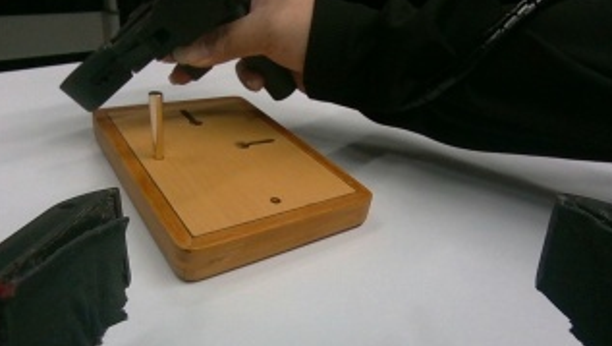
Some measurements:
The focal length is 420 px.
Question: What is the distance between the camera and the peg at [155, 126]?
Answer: 242mm

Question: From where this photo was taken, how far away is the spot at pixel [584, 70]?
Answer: 240mm

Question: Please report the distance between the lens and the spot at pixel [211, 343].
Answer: 163mm

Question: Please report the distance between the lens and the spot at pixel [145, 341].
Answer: 159mm

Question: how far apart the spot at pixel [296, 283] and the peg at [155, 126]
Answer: 123mm

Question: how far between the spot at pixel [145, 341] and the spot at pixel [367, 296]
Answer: 101mm

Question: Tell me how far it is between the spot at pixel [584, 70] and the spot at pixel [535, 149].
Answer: 57mm

